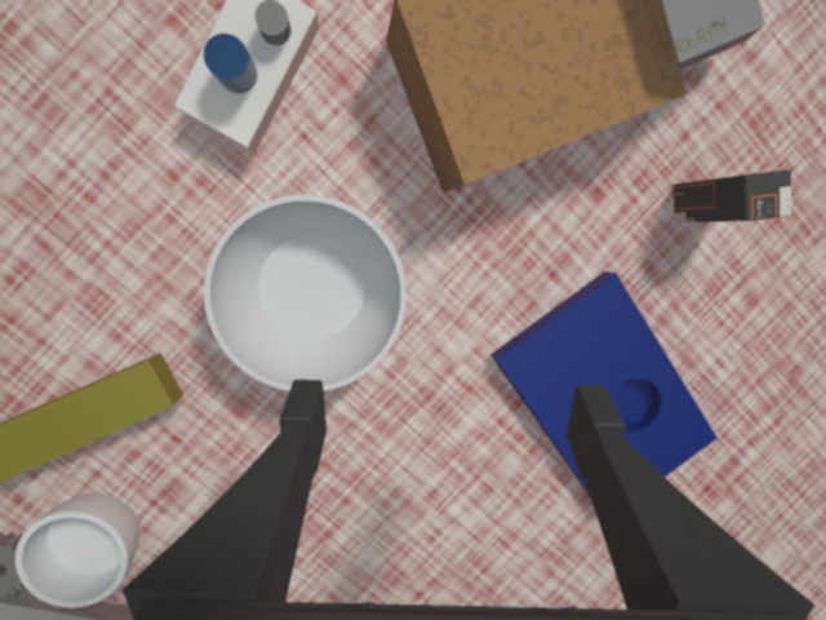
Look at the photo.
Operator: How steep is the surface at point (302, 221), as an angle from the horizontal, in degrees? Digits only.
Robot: 59
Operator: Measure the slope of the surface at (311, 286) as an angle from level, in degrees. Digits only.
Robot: 0
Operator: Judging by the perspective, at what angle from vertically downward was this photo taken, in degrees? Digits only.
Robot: 11
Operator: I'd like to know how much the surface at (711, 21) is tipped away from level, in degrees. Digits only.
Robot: 35
